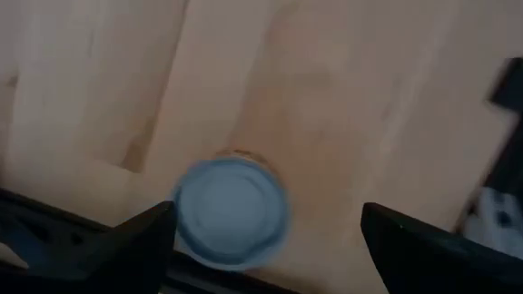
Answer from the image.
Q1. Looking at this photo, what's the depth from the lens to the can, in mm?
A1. 162 millimeters

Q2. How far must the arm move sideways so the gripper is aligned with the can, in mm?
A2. left: 20 millimeters

